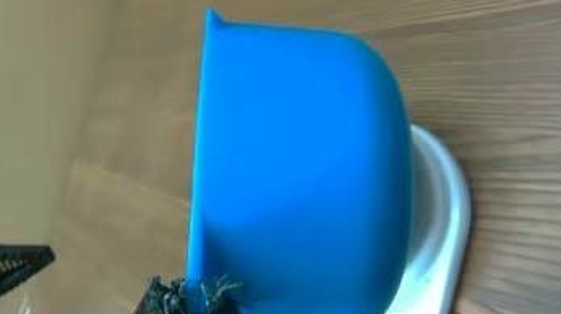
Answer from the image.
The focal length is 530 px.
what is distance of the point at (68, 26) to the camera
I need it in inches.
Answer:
39.8 inches
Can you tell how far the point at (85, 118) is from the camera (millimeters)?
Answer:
1074 millimeters
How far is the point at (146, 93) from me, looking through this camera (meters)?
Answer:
0.882 meters
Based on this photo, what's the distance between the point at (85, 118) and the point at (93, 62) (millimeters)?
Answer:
123 millimeters
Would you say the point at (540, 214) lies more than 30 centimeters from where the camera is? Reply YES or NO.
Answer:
YES
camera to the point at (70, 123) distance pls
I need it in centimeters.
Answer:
104.2 centimeters
